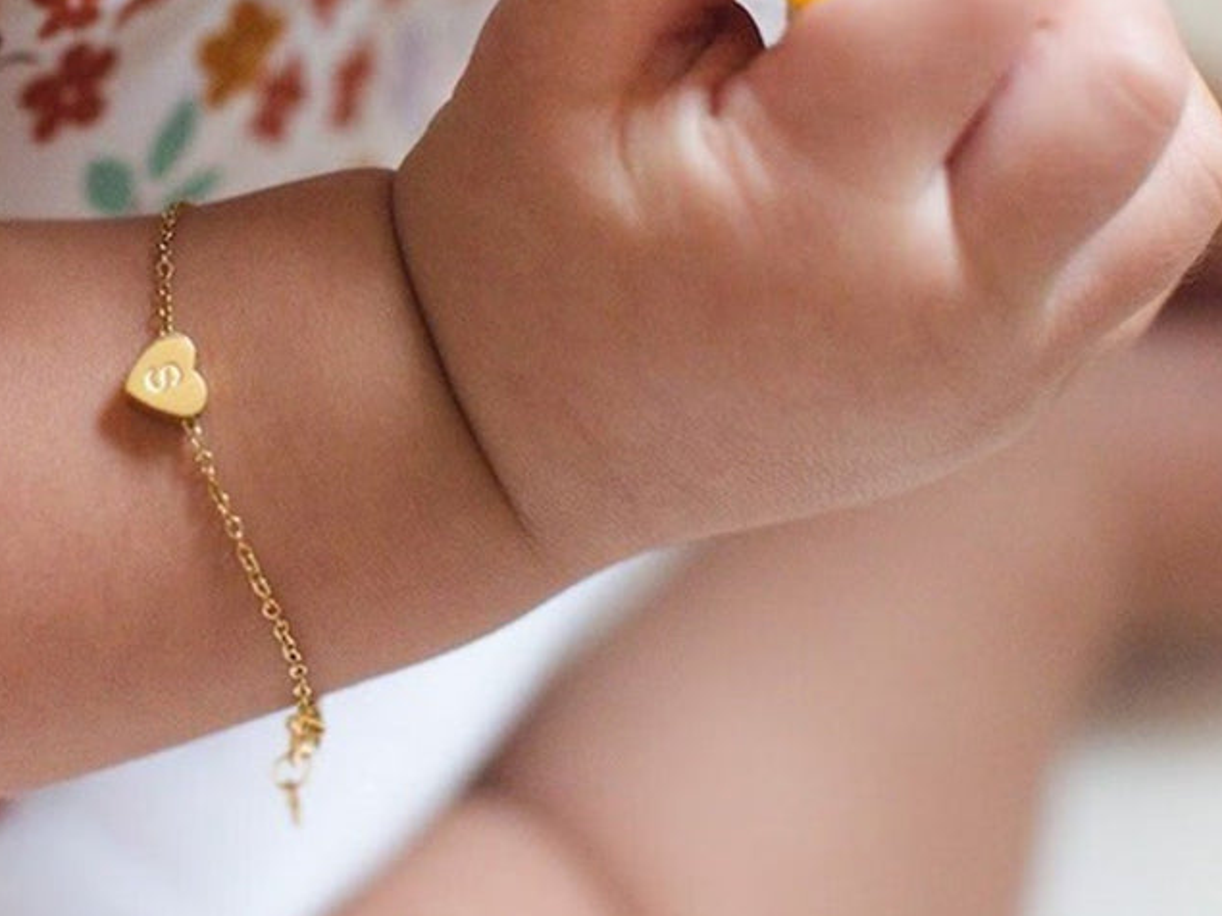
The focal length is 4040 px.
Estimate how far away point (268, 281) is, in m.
0.313
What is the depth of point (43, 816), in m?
0.371
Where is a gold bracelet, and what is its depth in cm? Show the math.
Position in the image: (187, 403)
Endpoints: (162, 212), (295, 818)
Apparent size = √((295 − 162)² + (818 − 212)²) = 620 px
True size ≈ 4.8 cm
Distance = focal length × true size / apparent size = 4040 × 4.8 / 620 = 31.3 cm
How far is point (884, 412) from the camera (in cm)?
29.7
